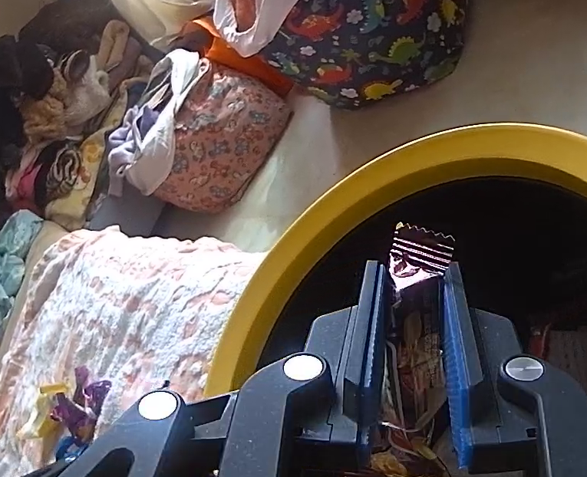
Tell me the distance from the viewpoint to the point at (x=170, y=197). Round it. 62in.
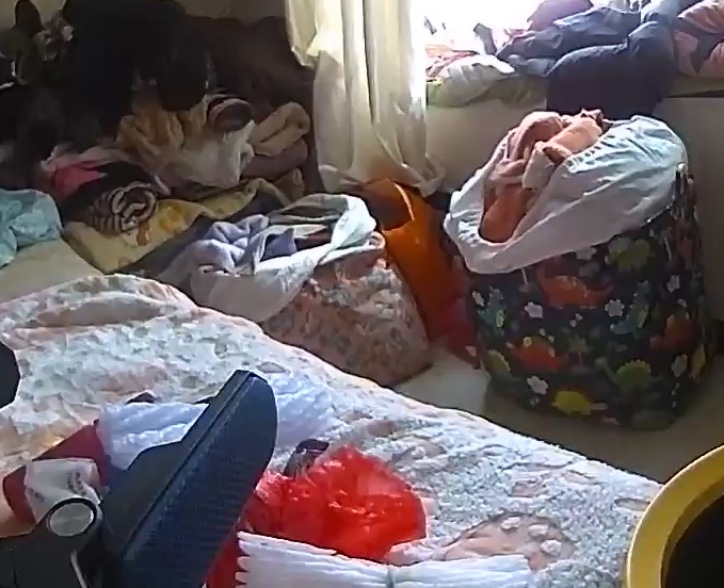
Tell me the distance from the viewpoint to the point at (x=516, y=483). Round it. 16in.
